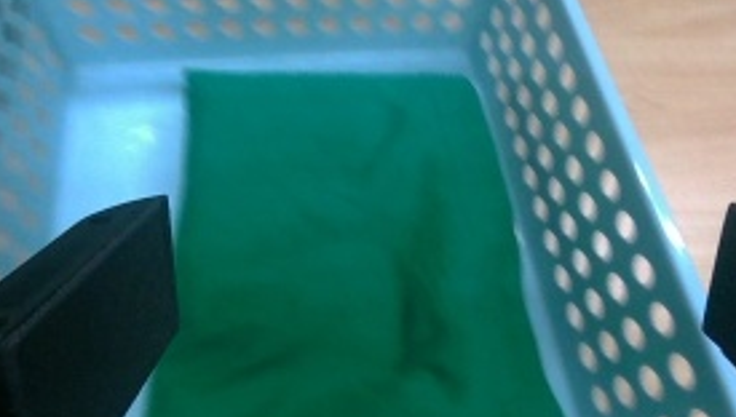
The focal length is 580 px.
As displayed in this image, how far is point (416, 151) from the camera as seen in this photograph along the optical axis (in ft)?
0.78

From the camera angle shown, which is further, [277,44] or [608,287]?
[277,44]

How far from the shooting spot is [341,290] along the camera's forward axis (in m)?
0.21

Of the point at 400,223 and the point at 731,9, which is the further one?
the point at 731,9

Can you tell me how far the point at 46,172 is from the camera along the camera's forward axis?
235mm

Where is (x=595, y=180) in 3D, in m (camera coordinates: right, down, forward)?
(0.078, -0.010, 0.197)

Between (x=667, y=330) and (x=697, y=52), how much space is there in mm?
221

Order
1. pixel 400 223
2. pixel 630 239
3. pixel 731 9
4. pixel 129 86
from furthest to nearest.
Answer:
pixel 731 9, pixel 129 86, pixel 400 223, pixel 630 239

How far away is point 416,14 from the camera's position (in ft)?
0.90

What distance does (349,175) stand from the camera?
0.763 ft

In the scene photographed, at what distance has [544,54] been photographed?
0.732 feet

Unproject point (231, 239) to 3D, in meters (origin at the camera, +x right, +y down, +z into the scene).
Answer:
(-0.049, 0.011, 0.210)

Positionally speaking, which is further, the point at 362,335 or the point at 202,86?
the point at 202,86

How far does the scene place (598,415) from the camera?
206mm

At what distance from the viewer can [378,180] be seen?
0.23 meters

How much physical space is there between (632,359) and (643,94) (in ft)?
0.56

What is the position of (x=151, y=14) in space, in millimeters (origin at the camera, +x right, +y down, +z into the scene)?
(-95, -85, 251)

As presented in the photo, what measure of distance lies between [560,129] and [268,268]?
0.394 ft

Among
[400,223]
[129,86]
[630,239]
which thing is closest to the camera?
[630,239]

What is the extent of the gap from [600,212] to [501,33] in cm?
10.4

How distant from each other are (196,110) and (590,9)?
233mm

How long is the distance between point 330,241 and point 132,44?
5.30 inches

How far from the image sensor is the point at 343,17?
0.27m
